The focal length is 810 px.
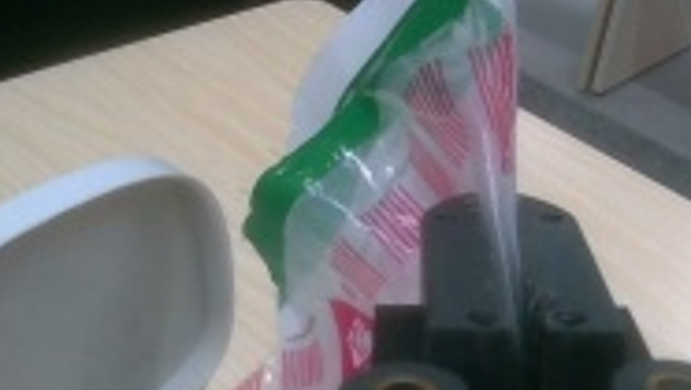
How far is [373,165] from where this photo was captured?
13.6 cm

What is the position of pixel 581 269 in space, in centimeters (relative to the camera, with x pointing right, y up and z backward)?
(2.7, -0.9, -9.0)

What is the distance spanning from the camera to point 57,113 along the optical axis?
516mm

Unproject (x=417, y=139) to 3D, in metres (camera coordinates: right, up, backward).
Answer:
(0.012, 0.009, -0.131)

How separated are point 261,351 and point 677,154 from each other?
5.180 ft

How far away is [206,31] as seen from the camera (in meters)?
0.614

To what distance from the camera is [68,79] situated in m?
0.547

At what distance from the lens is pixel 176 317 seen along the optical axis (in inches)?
8.37

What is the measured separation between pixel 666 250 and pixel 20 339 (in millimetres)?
368

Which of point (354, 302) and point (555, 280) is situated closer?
point (555, 280)

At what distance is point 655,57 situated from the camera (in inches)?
77.92

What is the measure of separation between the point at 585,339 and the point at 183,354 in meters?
0.160

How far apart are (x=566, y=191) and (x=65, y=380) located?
0.357 m

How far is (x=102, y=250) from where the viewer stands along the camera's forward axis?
18.2 cm

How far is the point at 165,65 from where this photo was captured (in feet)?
1.871

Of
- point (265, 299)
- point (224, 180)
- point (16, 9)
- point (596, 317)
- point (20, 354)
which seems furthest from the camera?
point (16, 9)

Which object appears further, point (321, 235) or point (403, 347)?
point (321, 235)
